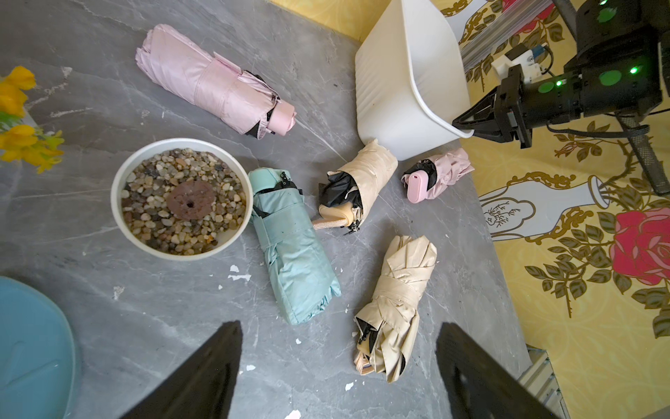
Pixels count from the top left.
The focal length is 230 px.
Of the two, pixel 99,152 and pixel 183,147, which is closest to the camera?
Pixel 183,147
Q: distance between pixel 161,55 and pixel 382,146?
12.0in
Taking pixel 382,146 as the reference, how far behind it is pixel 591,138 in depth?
3.6in
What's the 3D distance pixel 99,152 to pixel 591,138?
31.8in
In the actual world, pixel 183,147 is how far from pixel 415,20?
18.6in
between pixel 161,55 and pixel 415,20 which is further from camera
Pixel 415,20
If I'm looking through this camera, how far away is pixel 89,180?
8.5in
